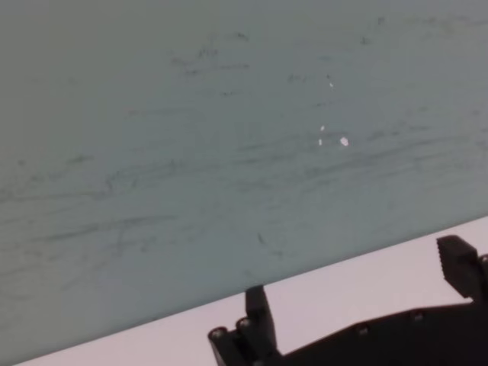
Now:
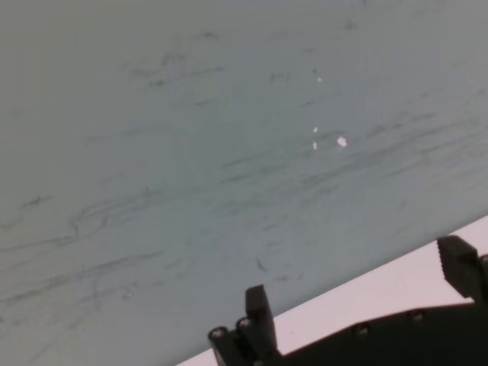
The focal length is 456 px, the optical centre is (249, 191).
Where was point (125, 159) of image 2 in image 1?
[157, 133]
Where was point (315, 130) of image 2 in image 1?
[322, 128]
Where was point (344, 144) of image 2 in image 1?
[346, 144]
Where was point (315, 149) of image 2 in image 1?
[320, 144]
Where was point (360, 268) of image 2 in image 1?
[347, 254]
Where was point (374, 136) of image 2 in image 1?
[374, 140]
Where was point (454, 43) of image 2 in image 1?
[456, 66]
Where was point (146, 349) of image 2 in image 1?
[155, 296]
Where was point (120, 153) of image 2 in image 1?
[153, 127]
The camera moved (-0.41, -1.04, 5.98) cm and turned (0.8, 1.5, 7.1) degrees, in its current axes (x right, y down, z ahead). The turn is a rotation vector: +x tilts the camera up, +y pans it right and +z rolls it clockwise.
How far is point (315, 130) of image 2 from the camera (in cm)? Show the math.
Match in image 1: (322, 128)
Lens distortion: small
Corrected for the turn = (322, 128) rotated by (-0.8, -1.5, -7.1) degrees = (302, 127)
Disparity in x = 302 - 315 = -13 px
Pixels from centre = 302 - 249 = 53 px
Depth = (focal length * move right - pixels from centre * move ahead) / disparity = (456 * (-0.41) - 53 * 5.98) / (-13) = (-186.96 - 316.94) / (-13) = -503.9 / (-13) = 38.8 cm
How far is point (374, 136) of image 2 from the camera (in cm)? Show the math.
Match in image 1: (374, 140)
Lens distortion: small
Corrected for the turn = (374, 140) rotated by (-0.8, -1.5, -7.1) degrees = (354, 133)
Disparity in x = 354 - 374 = -20 px
Pixels from centre = 354 - 249 = 105 px
Depth = (focal length * move right - pixels from centre * move ahead) / disparity = (456 * (-0.41) - 105 * 5.98) / (-20) = (-186.96 - 627.9) / (-20) = -814.86 / (-20) = 40.7 cm
